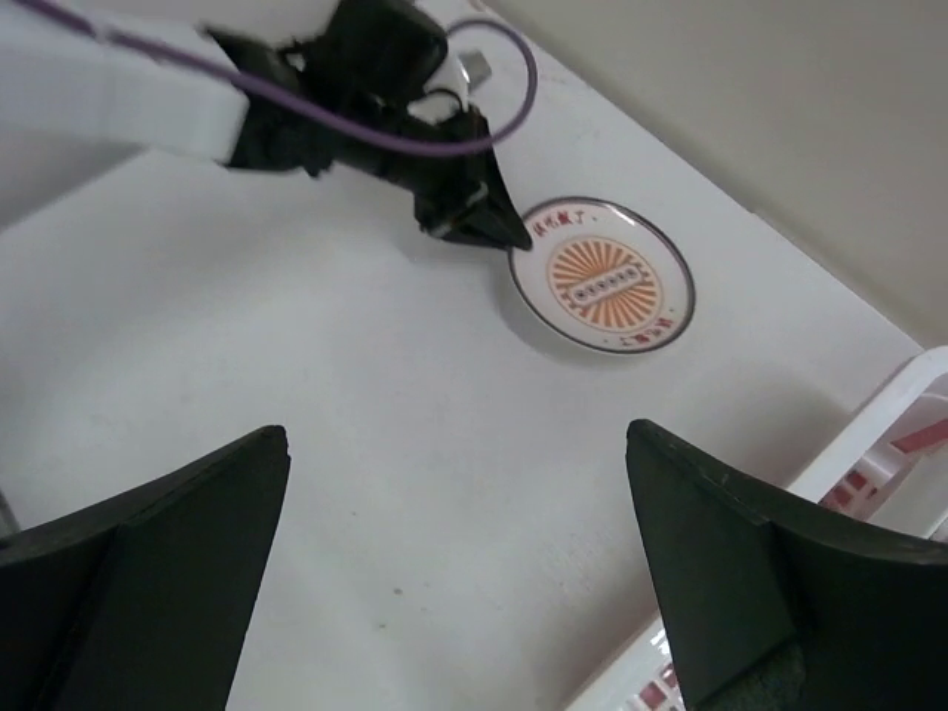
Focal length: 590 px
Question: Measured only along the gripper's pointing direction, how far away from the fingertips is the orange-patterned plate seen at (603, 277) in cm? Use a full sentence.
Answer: Projected onto the approach axis, the distance from the fingertips to the orange-patterned plate comes to 32.9 centimeters.

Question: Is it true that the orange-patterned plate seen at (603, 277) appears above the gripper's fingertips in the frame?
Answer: Yes.

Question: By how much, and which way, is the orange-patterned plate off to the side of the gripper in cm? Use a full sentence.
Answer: Measured sideways from the fingers, the position of the orange-patterned plate is 12.5 centimeters right.

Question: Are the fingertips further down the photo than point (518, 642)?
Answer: No.

